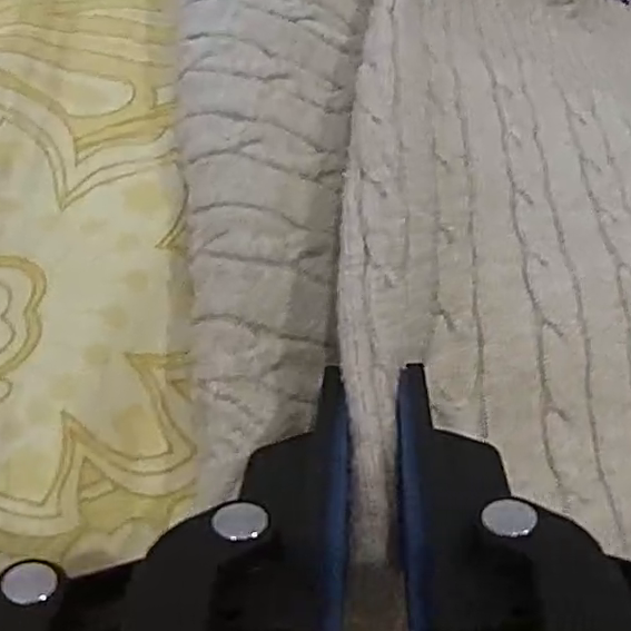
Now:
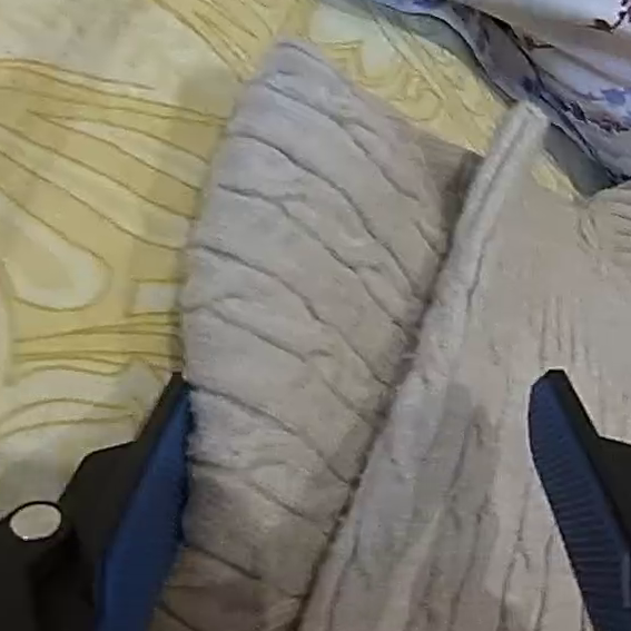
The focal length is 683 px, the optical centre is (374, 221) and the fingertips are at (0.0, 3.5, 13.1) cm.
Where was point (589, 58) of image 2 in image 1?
out of view
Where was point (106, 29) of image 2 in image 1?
out of view
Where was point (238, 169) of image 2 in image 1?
out of view
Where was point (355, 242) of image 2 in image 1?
[288, 4]
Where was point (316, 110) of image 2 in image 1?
out of view
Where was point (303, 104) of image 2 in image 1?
out of view
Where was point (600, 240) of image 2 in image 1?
out of view
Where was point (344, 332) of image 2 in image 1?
[297, 61]
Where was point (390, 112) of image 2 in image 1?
out of view
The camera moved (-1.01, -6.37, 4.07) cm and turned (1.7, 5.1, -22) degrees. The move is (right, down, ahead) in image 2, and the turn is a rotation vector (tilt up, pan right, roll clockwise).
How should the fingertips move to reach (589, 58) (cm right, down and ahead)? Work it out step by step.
In image 1: out of view, so can't triangulate
Depth ≈ 20.9 cm
Right of the camera ≈ 7.0 cm
Down from the camera ≈ -5.3 cm
Offset = (right, down, depth) − fingertips = (7.0, -5.3, 20.9) − (0.0, 3.5, 13.1) = (7.0, -8.8, 7.8) cm
Is that point where the fingertips would close? no
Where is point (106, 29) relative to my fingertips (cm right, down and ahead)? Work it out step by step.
In image 1: out of view, so can't triangulate
Depth ≈ 14.0 cm
Right of the camera ≈ -6.0 cm
Down from the camera ≈ -4.3 cm
Offset = (right, down, depth) − fingertips = (-6.0, -4.3, 14.0) − (0.0, 3.5, 13.1) = (-6.0, -7.8, 0.9) cm
Is that point where the fingertips would close? no
